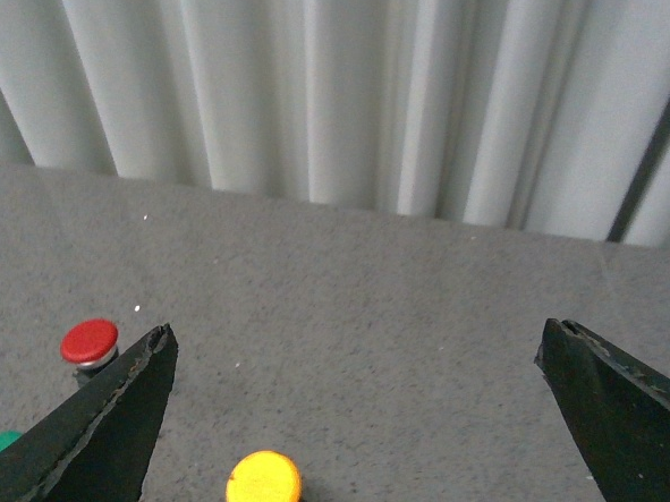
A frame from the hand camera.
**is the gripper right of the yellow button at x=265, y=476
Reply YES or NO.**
YES

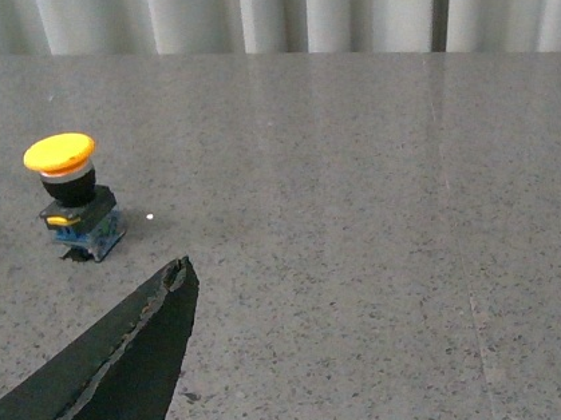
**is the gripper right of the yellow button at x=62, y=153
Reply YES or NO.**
YES

